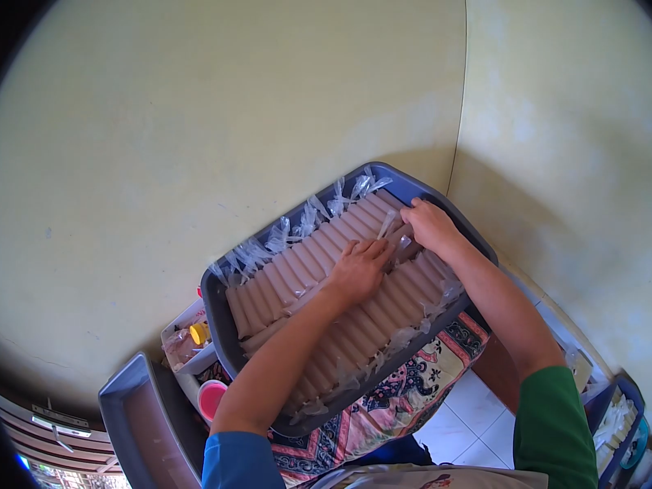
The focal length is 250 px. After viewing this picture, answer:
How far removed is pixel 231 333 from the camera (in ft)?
1.396

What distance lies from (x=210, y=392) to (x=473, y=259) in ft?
1.748

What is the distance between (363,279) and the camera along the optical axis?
1.328ft

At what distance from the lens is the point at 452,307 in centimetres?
34.6

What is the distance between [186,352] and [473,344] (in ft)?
2.095

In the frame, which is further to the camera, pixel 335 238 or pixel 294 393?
pixel 335 238

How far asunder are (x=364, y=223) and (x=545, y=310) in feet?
2.698

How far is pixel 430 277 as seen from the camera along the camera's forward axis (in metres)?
0.438

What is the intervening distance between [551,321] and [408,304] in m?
0.773

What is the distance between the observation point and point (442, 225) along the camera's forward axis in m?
0.390

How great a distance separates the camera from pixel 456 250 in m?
0.360

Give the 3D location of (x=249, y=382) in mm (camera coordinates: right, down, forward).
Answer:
(-100, 174, 274)

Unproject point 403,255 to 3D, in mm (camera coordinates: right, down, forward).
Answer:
(150, 22, 473)

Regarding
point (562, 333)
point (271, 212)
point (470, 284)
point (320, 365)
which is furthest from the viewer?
point (562, 333)

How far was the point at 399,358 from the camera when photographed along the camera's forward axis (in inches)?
12.63

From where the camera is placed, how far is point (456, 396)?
83.2cm

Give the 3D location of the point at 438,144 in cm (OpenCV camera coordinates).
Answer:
(34.4, -31.6, 67.8)

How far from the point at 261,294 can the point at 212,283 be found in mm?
107

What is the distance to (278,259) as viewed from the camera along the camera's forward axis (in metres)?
0.515

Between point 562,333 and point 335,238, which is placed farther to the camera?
point 562,333

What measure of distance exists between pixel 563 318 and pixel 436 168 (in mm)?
801

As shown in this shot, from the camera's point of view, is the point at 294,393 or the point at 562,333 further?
the point at 562,333

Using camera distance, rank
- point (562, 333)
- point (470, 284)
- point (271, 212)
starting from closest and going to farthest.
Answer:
point (470, 284) → point (271, 212) → point (562, 333)
